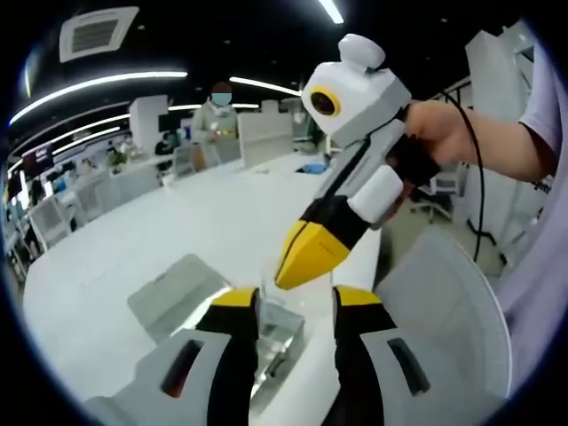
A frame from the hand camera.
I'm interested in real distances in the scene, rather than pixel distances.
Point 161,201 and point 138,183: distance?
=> 13.6 inches
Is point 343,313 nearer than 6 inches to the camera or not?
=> yes
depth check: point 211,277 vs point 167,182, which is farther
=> point 167,182
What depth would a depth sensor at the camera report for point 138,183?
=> 34.2 inches
